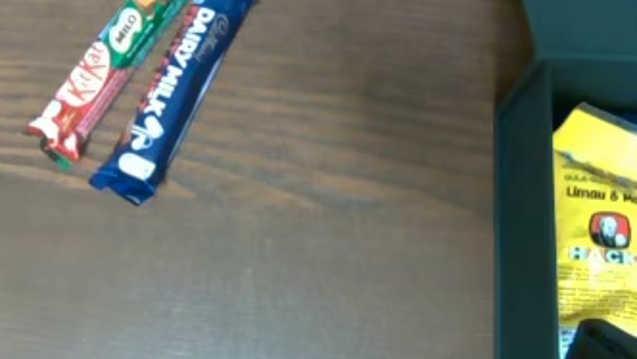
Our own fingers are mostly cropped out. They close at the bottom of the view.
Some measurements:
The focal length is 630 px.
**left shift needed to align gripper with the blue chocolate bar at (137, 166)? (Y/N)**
Y

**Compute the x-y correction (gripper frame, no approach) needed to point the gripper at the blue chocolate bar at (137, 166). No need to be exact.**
left by 8 cm; down by 10 cm

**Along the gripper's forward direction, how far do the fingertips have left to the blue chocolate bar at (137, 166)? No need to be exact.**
~24 cm

